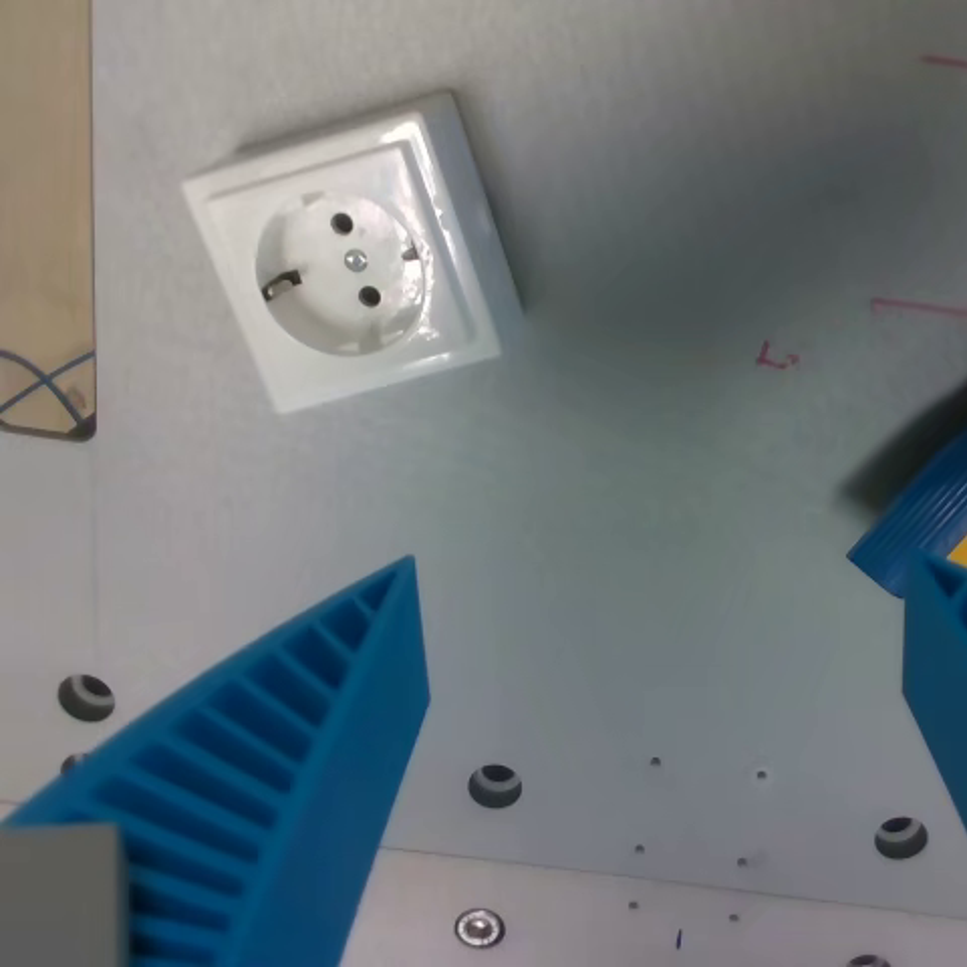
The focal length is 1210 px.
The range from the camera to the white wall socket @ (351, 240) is 31 cm.
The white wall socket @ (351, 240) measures 7 cm across.
